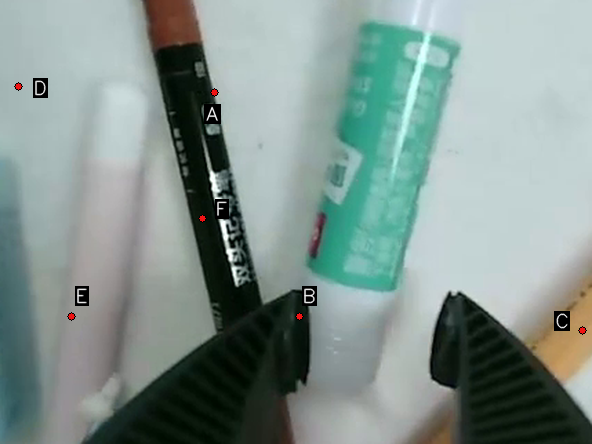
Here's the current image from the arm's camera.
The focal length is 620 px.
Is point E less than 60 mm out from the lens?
No.
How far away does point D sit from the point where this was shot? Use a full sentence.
Relative to the camera, point D sits at a depth of 140 mm.
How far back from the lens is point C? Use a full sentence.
The camera is separated from point C by 131 mm.
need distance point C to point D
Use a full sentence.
The straight-line distance between point C and point D is 133 mm.
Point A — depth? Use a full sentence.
From the lens, point A is about 138 mm away.
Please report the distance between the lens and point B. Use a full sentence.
The camera depth at point B is 129 mm.
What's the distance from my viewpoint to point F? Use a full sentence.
The camera sees point F at a depth of 136 mm.
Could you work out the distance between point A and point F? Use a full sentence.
Point A and point F sit about 27 mm from each other.
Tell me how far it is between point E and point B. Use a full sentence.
The Euclidean distance from point E to point B measures 51 mm.
